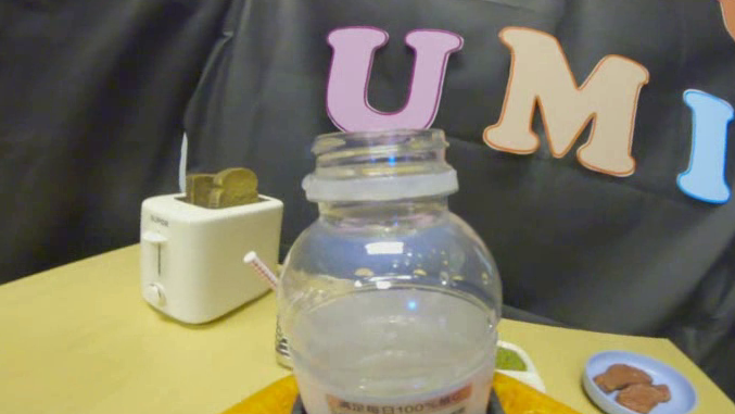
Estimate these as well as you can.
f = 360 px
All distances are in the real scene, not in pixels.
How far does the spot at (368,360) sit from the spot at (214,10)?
1120 millimetres.
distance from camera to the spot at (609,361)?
386 millimetres.
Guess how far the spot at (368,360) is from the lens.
82 millimetres.
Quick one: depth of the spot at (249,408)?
101 millimetres.
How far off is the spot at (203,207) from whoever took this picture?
464 millimetres.
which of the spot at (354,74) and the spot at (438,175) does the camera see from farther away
The spot at (354,74).
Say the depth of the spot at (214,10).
817 millimetres.
